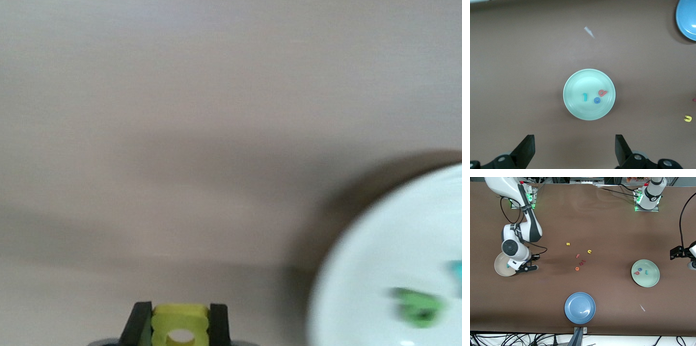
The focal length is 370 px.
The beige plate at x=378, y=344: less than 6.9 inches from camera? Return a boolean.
False
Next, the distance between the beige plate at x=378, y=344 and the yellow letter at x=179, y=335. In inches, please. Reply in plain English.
The distance is about 6.9 inches.
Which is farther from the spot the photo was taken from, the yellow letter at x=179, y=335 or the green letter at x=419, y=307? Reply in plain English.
The farther one is the green letter.
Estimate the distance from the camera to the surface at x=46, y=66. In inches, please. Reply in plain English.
Roughly 7.9 inches.
